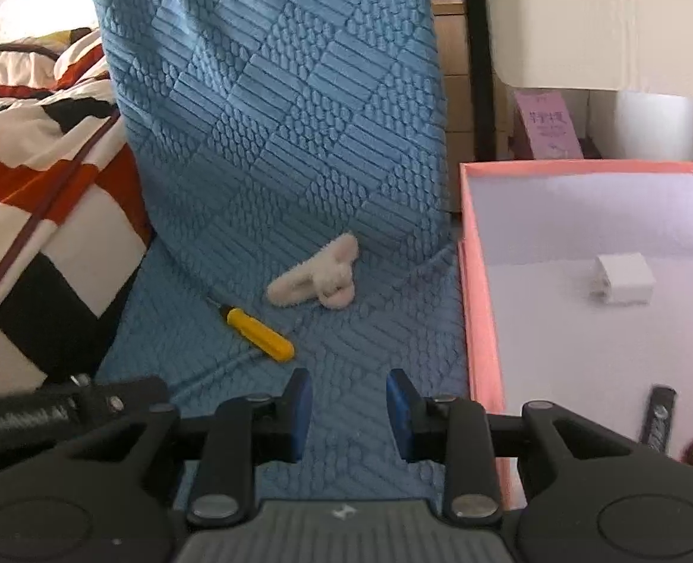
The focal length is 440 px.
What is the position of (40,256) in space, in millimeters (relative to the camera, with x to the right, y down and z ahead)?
(-316, -25, 375)

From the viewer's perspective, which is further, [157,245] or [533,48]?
[157,245]

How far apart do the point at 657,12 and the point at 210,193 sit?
1.660 ft

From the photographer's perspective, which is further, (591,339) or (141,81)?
(141,81)

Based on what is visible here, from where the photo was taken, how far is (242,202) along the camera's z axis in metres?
0.481

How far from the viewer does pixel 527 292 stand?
0.397 m

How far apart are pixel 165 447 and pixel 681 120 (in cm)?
89.3

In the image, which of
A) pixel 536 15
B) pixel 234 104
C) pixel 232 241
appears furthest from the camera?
pixel 232 241

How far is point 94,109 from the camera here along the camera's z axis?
52.0 cm

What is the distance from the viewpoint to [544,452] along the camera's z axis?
69 mm

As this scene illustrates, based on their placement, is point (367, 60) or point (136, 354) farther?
point (136, 354)

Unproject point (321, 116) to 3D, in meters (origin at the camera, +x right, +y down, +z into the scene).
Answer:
(-0.025, -0.161, 0.409)

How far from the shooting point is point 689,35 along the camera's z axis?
0.869 feet

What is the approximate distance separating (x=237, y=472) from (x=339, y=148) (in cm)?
39.4

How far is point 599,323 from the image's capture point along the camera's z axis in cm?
35.6

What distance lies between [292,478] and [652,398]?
0.291m

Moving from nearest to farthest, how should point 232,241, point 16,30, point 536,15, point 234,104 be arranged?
point 536,15 → point 234,104 → point 232,241 → point 16,30

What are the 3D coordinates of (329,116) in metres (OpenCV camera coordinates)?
(-0.017, -0.160, 0.407)

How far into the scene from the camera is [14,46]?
3.003 ft

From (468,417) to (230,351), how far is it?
0.359 metres

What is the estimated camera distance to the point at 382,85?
1.230ft

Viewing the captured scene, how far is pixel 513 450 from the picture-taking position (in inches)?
3.35

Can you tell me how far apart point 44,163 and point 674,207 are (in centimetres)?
71.6
